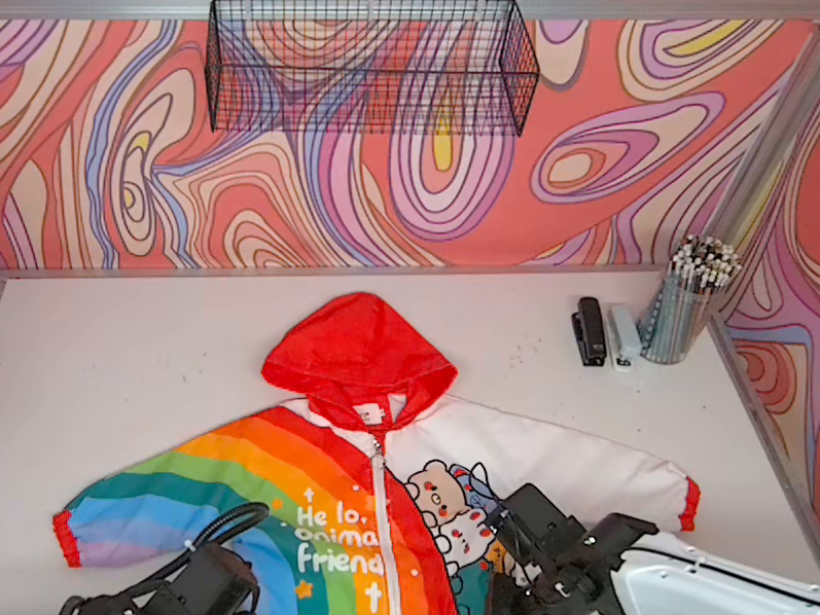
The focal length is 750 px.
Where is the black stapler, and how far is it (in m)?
(587, 322), 1.114 m
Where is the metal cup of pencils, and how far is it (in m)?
(671, 316), 1.047 m
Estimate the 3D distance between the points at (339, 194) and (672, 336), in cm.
52.7
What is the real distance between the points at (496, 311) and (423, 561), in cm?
43.9
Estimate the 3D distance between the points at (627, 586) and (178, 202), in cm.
83.9
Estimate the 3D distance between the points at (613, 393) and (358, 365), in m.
0.370
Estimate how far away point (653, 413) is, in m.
1.067
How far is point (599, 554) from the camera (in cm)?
62.9
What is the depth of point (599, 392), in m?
1.086
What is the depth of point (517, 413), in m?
1.046
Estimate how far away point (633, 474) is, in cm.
98.3
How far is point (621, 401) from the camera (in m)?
1.078
